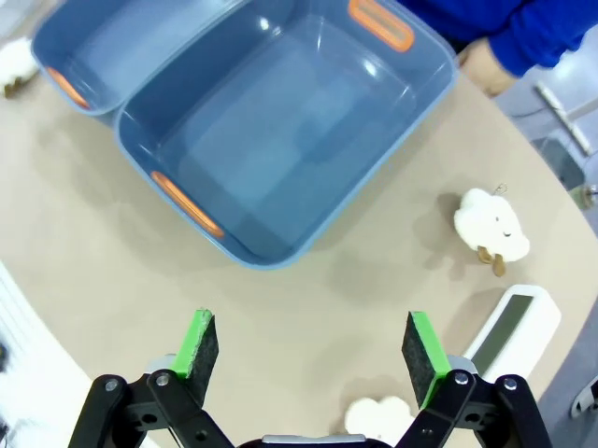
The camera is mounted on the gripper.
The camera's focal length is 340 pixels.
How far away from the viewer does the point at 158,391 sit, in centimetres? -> Approximately 8.7 cm
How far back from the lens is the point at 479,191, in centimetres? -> Approximately 32.7 cm
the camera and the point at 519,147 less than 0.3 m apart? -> No
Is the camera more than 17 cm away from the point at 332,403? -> Yes
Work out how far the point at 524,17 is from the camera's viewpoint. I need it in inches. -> Approximately 12.7 in
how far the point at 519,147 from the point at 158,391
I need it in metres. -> Approximately 0.464 m
